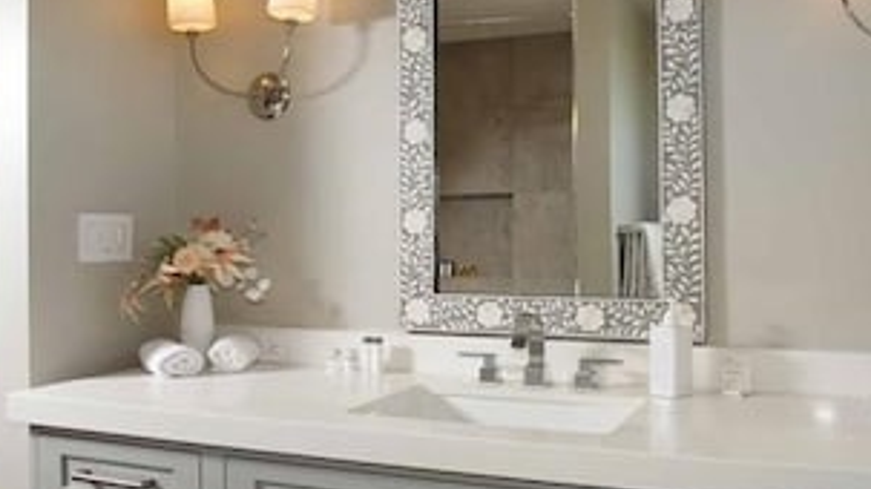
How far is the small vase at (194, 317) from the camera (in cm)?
229.1
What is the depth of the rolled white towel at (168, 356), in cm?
215.0
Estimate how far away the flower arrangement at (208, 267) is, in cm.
229.1
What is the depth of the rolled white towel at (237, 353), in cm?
220.7
